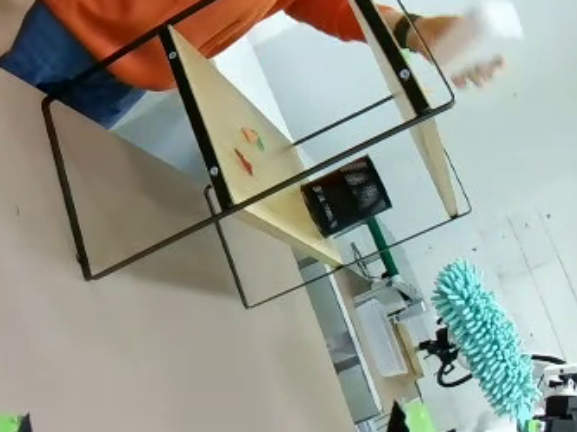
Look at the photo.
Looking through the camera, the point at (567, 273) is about 374.7 cm away.
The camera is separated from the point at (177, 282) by 74.6 cm.
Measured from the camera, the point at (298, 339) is 113.3 cm away.
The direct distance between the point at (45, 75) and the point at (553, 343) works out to 363.5 cm.
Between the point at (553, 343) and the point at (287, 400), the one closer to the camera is the point at (287, 400).
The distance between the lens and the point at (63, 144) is 63.9 cm.
